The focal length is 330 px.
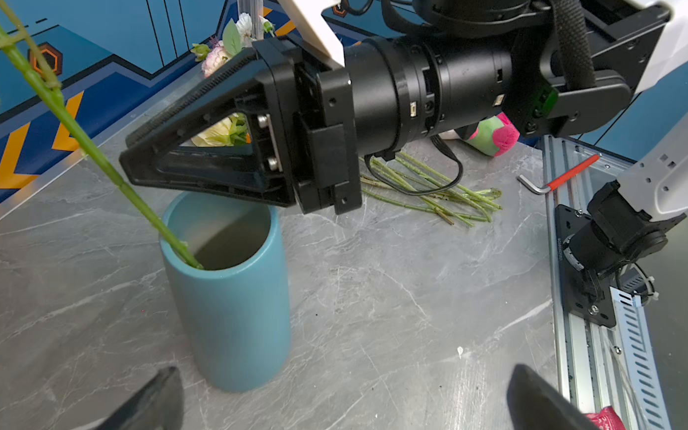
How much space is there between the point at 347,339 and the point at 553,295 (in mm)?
312

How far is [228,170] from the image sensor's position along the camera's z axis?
18.4 cm

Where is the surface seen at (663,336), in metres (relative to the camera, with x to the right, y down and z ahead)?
(0.453, 0.160, 0.478)

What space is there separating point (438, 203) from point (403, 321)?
0.205m

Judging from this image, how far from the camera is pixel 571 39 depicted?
0.162 meters

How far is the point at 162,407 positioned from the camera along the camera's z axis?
0.266ft

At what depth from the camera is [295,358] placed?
0.380 metres

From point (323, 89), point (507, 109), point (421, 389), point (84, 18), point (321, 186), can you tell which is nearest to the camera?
point (323, 89)

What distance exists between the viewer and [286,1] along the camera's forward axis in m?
0.134

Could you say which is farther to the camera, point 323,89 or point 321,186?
point 321,186

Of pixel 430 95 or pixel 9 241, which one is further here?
pixel 9 241

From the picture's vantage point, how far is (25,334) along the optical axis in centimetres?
35.2

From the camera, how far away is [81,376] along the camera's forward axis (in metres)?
0.339

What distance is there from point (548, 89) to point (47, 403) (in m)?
0.471

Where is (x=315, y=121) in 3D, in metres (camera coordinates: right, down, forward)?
(-0.013, -0.039, 0.145)

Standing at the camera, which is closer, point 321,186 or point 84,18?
point 321,186

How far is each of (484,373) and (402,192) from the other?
265 millimetres

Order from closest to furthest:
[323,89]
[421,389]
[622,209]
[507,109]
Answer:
[323,89], [507,109], [421,389], [622,209]

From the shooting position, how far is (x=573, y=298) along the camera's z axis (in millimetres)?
481

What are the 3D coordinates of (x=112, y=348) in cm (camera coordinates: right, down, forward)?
(-24.1, 12.9, 35.7)

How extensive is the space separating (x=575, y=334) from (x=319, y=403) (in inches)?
13.94

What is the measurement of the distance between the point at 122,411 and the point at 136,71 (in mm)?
645

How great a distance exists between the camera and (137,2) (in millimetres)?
521
